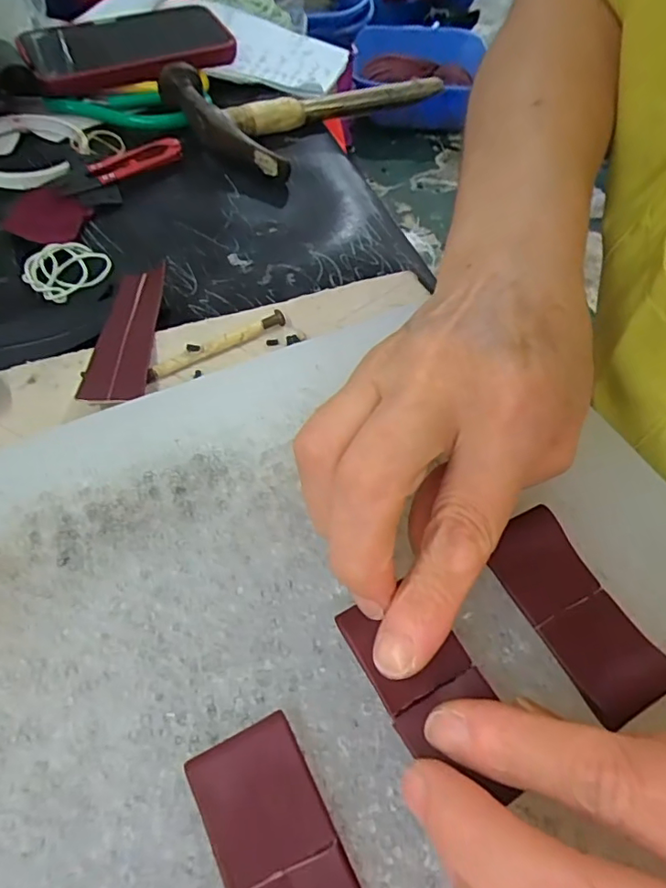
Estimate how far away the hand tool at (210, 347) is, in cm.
25.0
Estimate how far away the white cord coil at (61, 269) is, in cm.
31.5
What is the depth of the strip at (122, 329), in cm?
27.5
